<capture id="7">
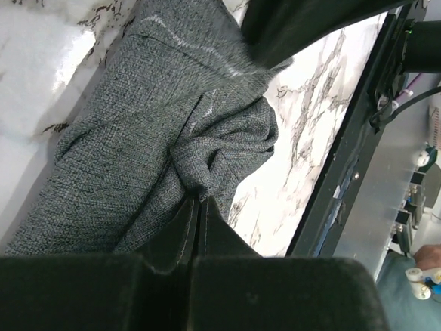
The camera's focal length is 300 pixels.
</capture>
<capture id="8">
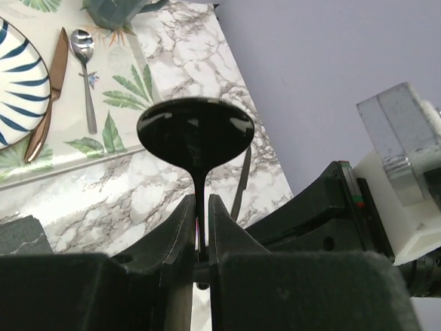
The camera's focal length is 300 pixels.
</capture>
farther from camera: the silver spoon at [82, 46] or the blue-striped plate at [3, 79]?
silver spoon
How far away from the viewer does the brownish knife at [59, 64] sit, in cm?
42.3
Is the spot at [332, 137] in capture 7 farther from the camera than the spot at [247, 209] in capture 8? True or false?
False.
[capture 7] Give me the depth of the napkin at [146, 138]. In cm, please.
11.9
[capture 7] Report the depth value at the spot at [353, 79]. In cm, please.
31.2
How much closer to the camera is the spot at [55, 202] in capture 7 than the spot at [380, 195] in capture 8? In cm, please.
5.2
